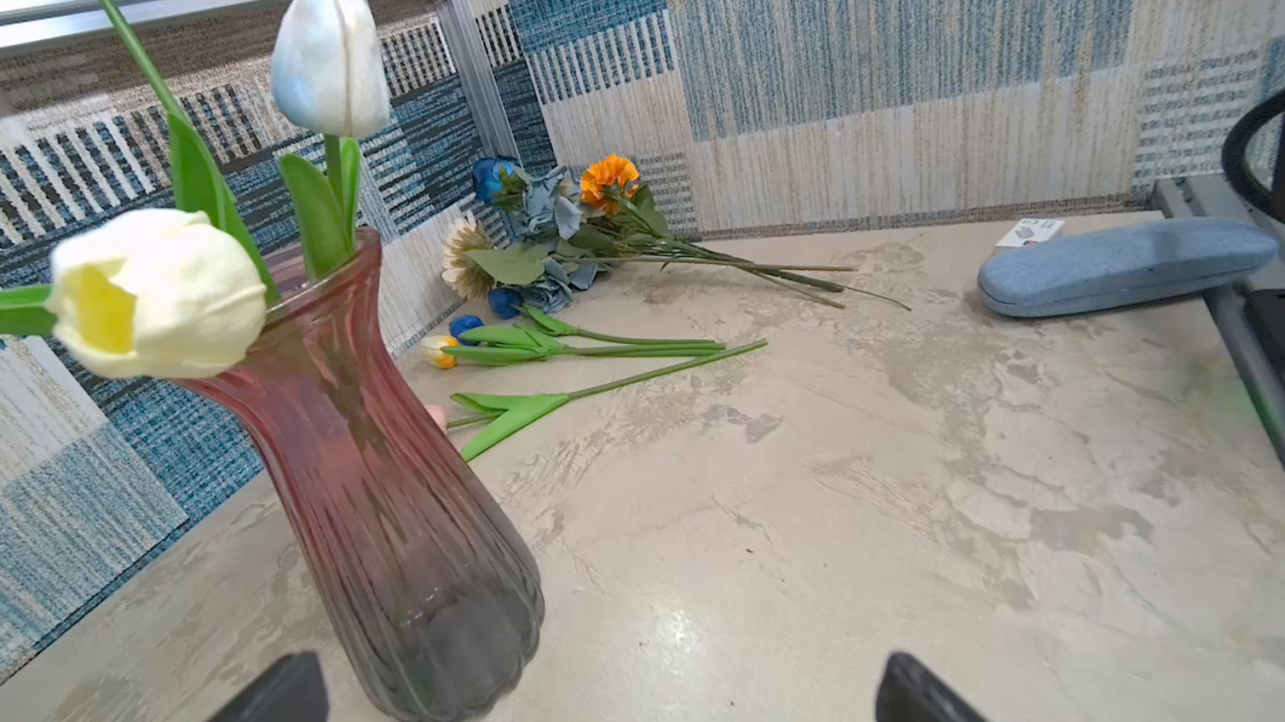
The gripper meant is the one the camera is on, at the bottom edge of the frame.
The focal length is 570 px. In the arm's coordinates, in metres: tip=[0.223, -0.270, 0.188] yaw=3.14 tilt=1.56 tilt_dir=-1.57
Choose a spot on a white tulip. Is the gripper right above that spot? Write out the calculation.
White tulip: at (158, 305)
Where the gripper would land: below the picture
Error right in the picture ≈ -0.072 m
Error up in the picture ≈ 0.052 m
Picture right, in the arm's axes = (cos(yaw), sin(yaw)) = (cos(3.14), sin(3.14)) = (-1.000, 0.002)
Picture up, in the arm's axes = (-sin(yaw), cos(yaw)) = (-0.002, -1.000)
Move = error right · picture right + error up · picture up = -0.072 · (-1.000, 0.002) + 0.052 · (-0.002, -1.000) = (0.072, -0.052) m
Target = tip + move = (0.223, -0.270) + (0.072, -0.052) = (0.295, -0.322) m
Distance to move = √(0.072² + (-0.052)²) = 0.089 m
Lined up (within 0.02 m)? 0.089 ≥ 0.02, so no
